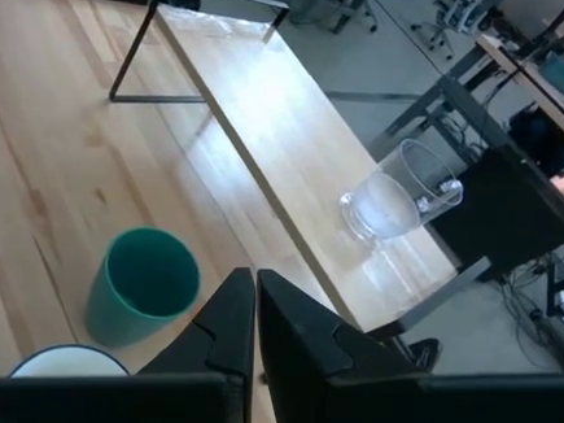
**If I tell someone to run a cable straight from the camera to one object, which needs less cable, the green cup located at (147, 279) or the white cup located at (64, 360)?**
the white cup

**If someone said the green cup located at (147, 279) is farther from the camera than the white cup located at (64, 360), would they be right or wrong?**
right

**Cropping away the upper part of the picture bit by bit, which of the white cup located at (64, 360) or the green cup located at (147, 279) is the last to remain?**
the white cup

**If the items were listed from top to bottom as they appear in the image, would the white cup located at (64, 360) come before the green cup located at (147, 279)?**
no

